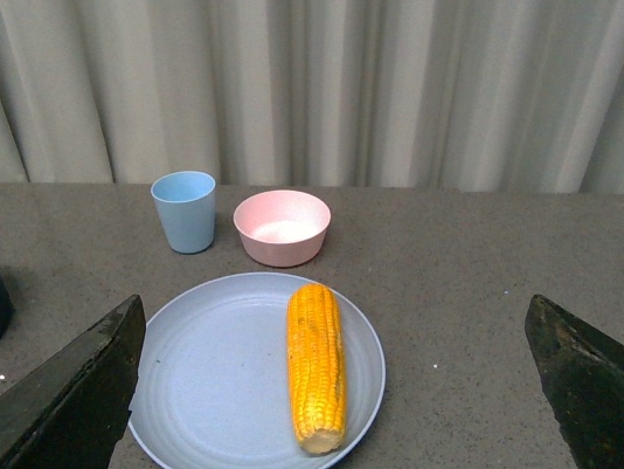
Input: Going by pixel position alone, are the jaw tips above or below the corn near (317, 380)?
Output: The jaw tips appear above the corn near (317, 380) in the photo.
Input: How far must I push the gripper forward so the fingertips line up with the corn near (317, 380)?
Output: That'd be 16.5 cm.
